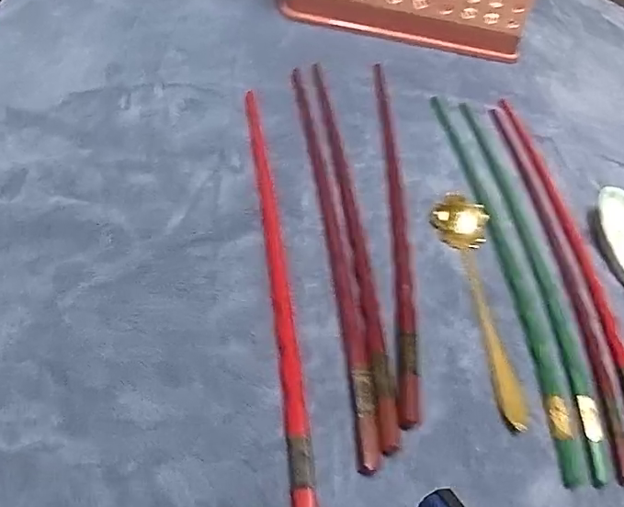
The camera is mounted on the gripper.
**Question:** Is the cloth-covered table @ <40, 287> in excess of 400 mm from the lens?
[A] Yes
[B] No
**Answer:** [B]

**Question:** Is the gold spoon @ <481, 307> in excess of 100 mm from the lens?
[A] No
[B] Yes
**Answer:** [B]

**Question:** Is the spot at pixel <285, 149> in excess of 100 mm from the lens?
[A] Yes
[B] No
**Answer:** [A]

